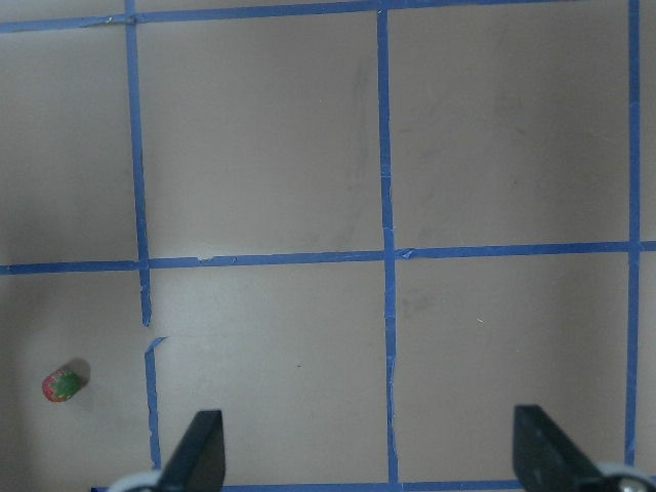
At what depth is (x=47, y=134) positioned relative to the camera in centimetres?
46.8

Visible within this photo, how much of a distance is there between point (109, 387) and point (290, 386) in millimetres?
186

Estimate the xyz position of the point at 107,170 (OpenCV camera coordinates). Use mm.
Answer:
(-219, -76, 469)

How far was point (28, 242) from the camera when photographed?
476 millimetres

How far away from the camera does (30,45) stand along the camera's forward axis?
1.517 feet

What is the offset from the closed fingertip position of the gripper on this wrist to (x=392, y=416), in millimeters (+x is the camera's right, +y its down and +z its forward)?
(51, 113, 319)

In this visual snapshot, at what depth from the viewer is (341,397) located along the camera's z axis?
0.48 m

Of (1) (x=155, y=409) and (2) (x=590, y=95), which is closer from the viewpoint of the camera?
(2) (x=590, y=95)

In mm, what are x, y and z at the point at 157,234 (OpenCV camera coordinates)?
(-171, -13, 473)

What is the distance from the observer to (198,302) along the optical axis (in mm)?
476

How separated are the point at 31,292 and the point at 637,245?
602 mm

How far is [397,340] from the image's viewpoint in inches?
18.66

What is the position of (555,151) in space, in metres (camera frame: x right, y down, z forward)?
(0.216, -0.093, 0.456)

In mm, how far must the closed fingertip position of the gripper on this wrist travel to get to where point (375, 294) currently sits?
313

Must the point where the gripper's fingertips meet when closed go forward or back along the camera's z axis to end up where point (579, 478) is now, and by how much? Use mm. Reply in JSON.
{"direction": "back", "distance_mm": 52}

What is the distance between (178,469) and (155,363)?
401 millimetres

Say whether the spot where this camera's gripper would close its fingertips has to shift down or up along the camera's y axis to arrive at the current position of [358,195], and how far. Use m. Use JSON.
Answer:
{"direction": "up", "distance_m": 0.109}

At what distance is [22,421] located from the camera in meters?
0.49

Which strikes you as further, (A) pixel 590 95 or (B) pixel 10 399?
(B) pixel 10 399

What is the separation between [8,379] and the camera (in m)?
0.49

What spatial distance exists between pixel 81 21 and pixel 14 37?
0.07m

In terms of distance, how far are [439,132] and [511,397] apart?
0.891 ft

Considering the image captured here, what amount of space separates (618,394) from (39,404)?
587 mm

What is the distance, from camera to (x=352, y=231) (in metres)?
0.47
